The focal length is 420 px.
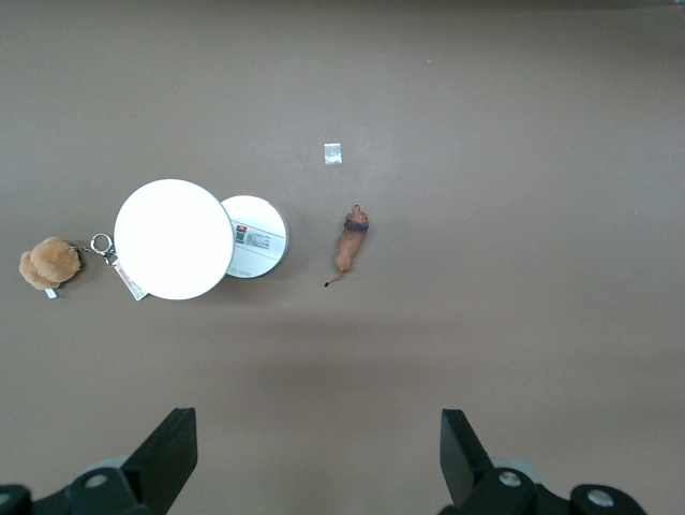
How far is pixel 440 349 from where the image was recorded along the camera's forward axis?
0.642 meters

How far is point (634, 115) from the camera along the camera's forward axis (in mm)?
614

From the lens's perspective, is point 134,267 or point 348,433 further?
point 348,433

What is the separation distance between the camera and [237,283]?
632mm

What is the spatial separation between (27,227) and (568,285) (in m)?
0.826

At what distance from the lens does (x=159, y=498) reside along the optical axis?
0.399 ft

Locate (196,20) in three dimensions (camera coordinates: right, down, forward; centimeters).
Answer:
(-21.0, -34.0, 59.8)

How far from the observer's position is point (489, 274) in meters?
0.633

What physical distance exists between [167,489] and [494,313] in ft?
1.928

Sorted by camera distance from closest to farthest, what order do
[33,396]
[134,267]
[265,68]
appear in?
[134,267]
[265,68]
[33,396]

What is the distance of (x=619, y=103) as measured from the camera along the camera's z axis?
0.612 metres

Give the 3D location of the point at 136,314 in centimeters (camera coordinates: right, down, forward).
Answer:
(-31.5, 8.8, 63.4)

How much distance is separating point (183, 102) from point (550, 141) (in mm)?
545

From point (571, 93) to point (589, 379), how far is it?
1.444 ft

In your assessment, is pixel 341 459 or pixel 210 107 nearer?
pixel 210 107

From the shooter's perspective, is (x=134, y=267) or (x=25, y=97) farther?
(x=25, y=97)

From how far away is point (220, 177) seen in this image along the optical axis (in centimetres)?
61.7

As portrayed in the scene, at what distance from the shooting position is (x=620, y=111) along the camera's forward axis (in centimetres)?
61.3

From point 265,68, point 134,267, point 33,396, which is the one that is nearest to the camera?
point 134,267

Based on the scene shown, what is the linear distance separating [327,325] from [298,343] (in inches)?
2.09

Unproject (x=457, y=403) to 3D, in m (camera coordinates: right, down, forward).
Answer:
(0.181, 0.231, 0.650)

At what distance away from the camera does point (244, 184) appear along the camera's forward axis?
619mm

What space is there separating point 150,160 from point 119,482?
1.939 feet
